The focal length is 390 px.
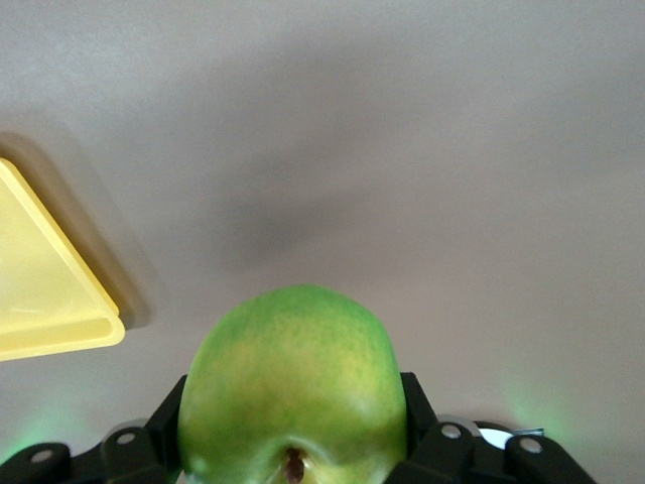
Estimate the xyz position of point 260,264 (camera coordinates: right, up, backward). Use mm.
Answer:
(-70, -23, -427)

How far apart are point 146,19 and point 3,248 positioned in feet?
1.07

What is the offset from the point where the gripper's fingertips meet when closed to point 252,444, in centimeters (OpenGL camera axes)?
(-1.0, 0.2, 5.3)

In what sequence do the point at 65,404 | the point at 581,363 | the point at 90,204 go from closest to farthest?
the point at 90,204
the point at 581,363
the point at 65,404

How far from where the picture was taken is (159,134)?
0.35 metres

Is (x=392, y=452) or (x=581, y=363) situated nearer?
(x=392, y=452)

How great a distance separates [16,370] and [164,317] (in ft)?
0.98

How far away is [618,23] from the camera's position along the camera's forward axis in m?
0.28

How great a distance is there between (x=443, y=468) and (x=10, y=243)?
0.52 metres

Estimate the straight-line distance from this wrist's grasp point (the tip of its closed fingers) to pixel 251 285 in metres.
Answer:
0.29

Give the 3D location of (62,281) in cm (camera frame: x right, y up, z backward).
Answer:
(-31.6, -4.6, -46.6)

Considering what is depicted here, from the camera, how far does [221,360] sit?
0.12 m

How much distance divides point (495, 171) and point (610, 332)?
253 millimetres

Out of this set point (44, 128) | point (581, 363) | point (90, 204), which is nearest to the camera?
point (44, 128)

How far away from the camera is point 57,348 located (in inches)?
19.54

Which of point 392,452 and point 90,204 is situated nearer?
point 392,452

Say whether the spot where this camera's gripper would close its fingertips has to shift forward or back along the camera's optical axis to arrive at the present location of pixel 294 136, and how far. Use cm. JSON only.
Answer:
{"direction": "forward", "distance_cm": 18.1}

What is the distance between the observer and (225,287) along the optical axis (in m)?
0.45

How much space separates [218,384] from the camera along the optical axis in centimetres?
11.5

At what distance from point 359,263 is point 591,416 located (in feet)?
1.31

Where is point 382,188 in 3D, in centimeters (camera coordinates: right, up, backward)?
(5.4, 5.2, -36.4)

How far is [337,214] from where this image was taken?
1.262 feet

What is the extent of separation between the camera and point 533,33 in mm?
285

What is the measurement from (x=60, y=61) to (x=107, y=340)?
1.033ft

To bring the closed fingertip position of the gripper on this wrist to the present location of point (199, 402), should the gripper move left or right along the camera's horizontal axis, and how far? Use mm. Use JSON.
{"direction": "left", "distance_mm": 27}

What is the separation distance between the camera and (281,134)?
1.130 feet

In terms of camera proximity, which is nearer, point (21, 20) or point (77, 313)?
point (21, 20)
